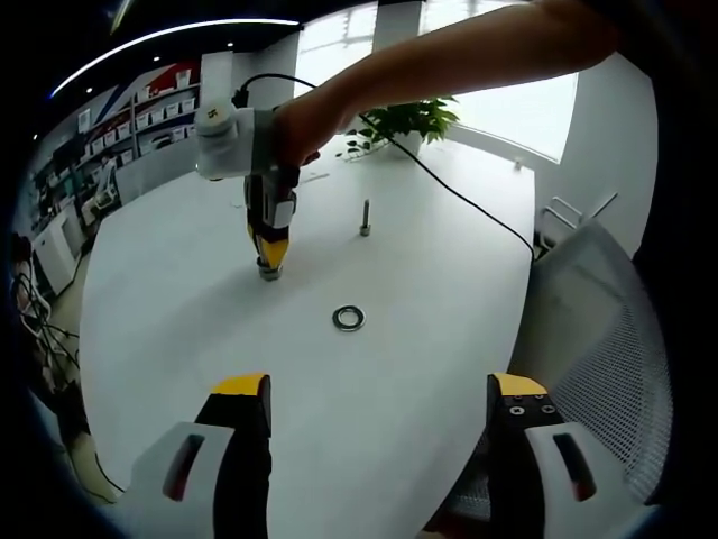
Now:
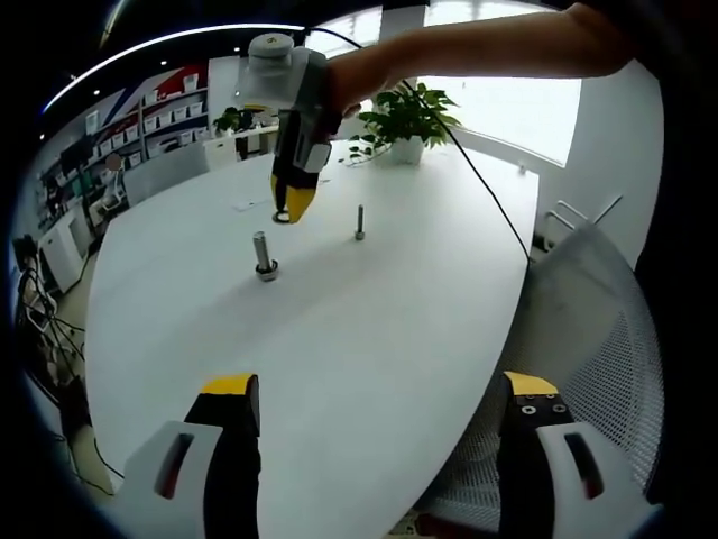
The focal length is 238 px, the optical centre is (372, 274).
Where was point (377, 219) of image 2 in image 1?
[379, 215]
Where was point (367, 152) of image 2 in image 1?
[365, 146]
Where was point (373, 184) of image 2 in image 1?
[372, 180]
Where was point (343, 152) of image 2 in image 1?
[341, 146]
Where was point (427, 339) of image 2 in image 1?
[438, 340]
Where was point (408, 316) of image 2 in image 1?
[418, 316]
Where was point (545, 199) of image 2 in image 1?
[542, 195]
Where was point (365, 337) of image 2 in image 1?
[375, 339]
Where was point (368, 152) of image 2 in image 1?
[366, 146]
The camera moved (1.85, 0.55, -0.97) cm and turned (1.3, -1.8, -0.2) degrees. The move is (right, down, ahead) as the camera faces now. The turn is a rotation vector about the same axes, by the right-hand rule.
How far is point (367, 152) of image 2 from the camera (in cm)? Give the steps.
In image 1: (365, 146)
Lens distortion: too large to triangulate
Depth ≈ 80.9 cm
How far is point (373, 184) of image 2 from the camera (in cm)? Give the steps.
In image 1: (372, 180)
Lens distortion: small
Corrected for the turn = (372, 180) rotated by (-1.3, 1.8, 0.2) degrees = (380, 186)
Disparity in x = 380 − 373 = 7 px, too small to triangulate
Depth ≈ 63.9 cm
